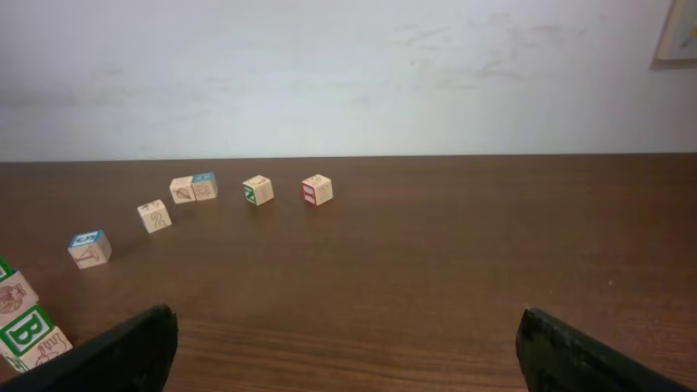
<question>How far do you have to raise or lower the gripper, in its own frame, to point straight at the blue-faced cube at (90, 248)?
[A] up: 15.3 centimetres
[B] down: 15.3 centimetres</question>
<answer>[B]</answer>
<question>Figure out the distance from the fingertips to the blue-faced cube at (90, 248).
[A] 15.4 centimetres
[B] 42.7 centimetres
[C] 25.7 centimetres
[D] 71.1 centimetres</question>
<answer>[B]</answer>
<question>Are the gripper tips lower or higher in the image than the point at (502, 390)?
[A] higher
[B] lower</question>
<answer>[A]</answer>
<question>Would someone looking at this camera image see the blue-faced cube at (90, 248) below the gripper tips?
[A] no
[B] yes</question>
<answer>[A]</answer>
